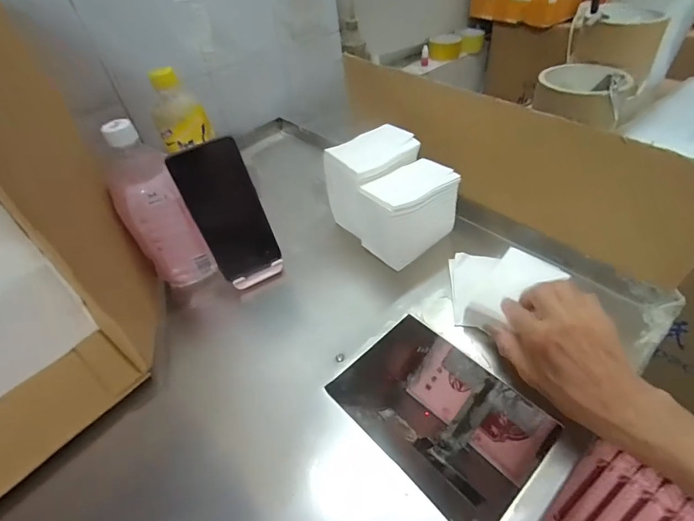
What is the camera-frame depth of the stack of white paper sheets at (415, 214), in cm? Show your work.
Opposite edges: (401, 166), (401, 269)
Real span across the line of sight: about 12.6 cm
Apparent span = 269 - 166 = 103 px
Focal length: about 370 px
Depth = focal length * real span / apparent span = 370 * 12.6 / 103 = 45.3 cm
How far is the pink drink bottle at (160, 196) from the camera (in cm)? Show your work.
Opposite edges: (111, 120), (189, 285)
Real span across the line of sight: about 21.5 cm
Apparent span = sqrt((189 - 111)^2 + (285 - 120)^2) = 183 px
Depth = focal length * real span / apparent span = 370 * 21.5 / 183 = 43.5 cm
